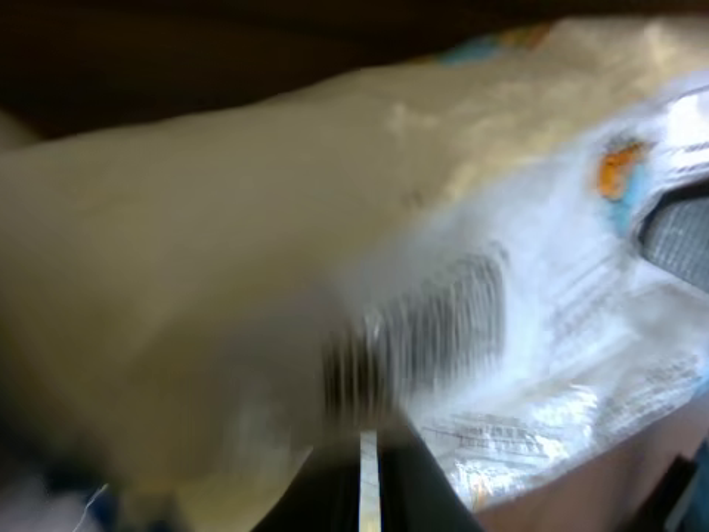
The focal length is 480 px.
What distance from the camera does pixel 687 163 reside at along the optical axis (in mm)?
106

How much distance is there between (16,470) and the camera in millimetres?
85

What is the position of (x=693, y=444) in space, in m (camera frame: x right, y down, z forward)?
(0.423, 0.222, 0.583)

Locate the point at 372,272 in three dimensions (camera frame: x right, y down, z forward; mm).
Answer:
(4, 1, 91)

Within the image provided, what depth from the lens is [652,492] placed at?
1.576ft

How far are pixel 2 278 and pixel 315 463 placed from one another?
2.20 inches

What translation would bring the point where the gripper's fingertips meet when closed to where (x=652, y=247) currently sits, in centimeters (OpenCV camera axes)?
(6.7, -3.8, 1.3)

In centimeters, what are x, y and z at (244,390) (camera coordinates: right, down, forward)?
(-2.0, 2.3, 8.7)

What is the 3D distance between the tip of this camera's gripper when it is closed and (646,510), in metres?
0.53

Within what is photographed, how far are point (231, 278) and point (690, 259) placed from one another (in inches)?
3.98

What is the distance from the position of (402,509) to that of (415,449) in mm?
15

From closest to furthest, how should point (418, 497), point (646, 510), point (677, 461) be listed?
point (418, 497) < point (646, 510) < point (677, 461)

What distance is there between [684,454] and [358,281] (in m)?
0.65

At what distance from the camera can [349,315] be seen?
91 mm

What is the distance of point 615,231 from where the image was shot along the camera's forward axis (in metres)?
0.11

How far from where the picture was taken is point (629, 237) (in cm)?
10.9

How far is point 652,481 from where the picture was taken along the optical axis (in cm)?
46.8

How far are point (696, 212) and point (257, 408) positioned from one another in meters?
0.10

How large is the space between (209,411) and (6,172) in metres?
0.05

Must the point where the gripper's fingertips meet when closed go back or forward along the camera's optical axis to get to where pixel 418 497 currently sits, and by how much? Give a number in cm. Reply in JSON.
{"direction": "back", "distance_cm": 3.3}

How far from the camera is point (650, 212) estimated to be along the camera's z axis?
107 mm

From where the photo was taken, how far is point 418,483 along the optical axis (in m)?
0.07

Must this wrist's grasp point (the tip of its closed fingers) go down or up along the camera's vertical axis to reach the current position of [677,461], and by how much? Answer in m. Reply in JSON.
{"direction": "down", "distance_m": 0.186}

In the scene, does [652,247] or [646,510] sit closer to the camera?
[652,247]

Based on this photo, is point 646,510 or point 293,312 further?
point 646,510

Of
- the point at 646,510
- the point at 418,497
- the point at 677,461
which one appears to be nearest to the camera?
the point at 418,497
